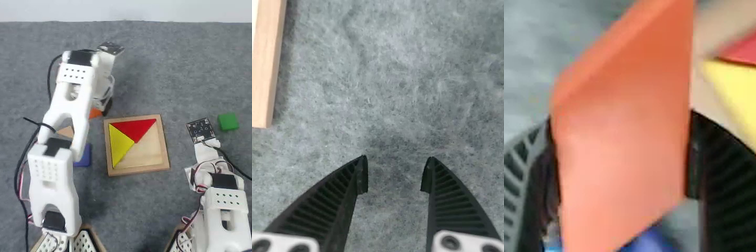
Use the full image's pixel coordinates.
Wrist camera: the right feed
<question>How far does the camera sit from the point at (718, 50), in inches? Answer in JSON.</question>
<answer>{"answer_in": 6.0}</answer>
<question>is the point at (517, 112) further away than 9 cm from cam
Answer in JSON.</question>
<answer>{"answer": true}</answer>
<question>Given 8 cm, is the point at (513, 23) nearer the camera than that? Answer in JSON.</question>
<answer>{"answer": false}</answer>
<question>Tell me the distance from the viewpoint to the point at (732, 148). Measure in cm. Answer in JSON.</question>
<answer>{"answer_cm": 11.6}</answer>
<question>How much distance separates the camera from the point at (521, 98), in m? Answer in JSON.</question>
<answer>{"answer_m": 0.181}</answer>
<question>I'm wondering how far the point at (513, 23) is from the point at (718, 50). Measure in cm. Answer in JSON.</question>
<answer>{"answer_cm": 5.9}</answer>
